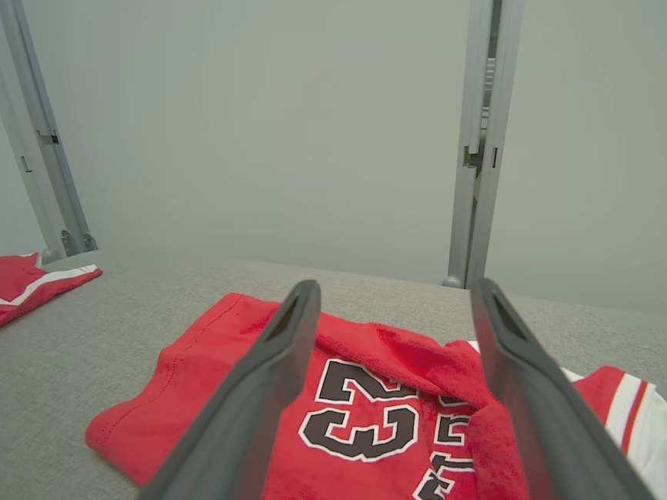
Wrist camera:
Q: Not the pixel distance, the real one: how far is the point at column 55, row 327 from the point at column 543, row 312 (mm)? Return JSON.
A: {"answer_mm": 521}
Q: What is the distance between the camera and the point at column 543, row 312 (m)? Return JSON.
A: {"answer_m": 0.404}
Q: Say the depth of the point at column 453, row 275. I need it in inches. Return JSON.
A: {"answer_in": 29.7}
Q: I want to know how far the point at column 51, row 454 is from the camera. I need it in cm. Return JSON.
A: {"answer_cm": 27.4}
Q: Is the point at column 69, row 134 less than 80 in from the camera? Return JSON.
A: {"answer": true}
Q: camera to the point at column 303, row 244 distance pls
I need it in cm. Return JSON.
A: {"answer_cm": 86.4}
